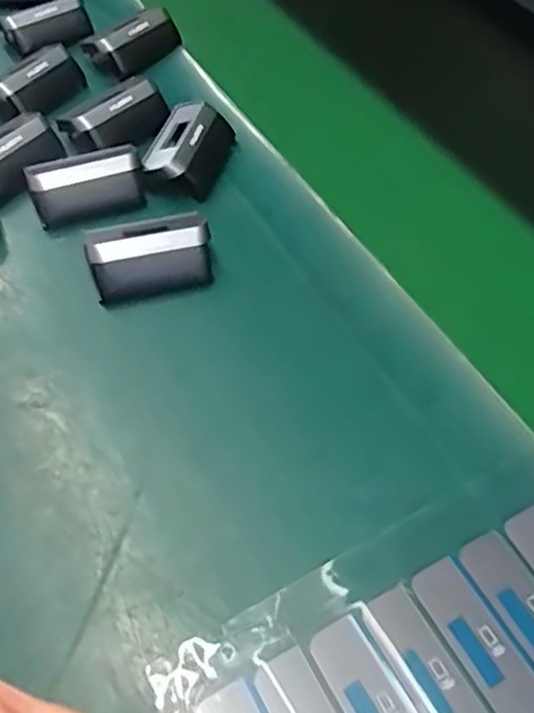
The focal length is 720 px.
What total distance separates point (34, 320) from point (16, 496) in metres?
0.11

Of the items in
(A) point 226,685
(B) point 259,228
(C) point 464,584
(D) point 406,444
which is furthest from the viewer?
(B) point 259,228

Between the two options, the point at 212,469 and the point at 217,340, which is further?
the point at 217,340

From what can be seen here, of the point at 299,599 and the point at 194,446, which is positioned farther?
the point at 194,446

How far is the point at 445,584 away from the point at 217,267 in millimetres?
203

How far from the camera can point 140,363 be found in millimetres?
389

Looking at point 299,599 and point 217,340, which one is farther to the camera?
point 217,340

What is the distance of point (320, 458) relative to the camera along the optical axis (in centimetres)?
36.6

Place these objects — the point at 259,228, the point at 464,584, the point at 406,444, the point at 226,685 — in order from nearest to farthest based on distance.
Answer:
the point at 226,685
the point at 464,584
the point at 406,444
the point at 259,228

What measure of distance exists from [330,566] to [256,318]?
0.14 metres

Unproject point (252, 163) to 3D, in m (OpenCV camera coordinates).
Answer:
(-0.010, -0.134, 0.485)

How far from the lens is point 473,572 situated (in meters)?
0.34

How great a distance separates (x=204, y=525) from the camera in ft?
1.12

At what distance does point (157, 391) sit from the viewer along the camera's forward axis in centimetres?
38.0

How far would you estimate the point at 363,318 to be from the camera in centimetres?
41.2

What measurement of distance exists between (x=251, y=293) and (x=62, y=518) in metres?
0.16

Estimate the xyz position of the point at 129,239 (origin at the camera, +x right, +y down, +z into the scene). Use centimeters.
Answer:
(-8.0, -6.8, 40.5)

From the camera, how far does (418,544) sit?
0.34m

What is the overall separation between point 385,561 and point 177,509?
96 mm

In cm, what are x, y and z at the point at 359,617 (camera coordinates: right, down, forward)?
(3.8, 10.9, 32.3)

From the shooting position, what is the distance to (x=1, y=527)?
12.98 inches

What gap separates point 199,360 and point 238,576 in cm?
11.6

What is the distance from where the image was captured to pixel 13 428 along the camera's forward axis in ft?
1.18
